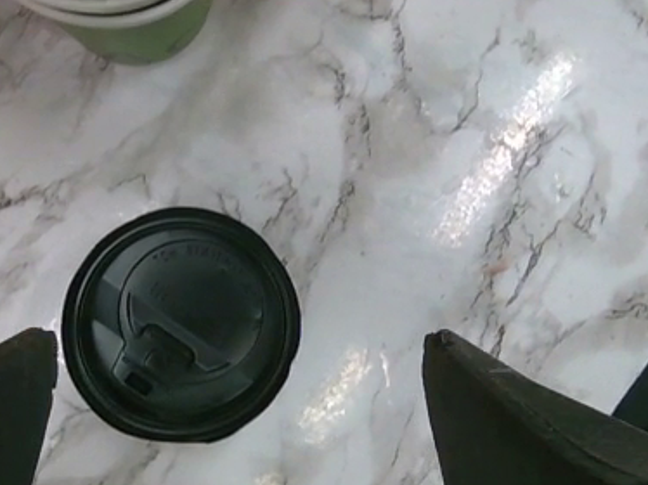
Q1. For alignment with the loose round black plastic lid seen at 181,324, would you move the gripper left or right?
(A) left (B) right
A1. A

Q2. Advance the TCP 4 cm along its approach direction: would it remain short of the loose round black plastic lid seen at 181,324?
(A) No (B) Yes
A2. B

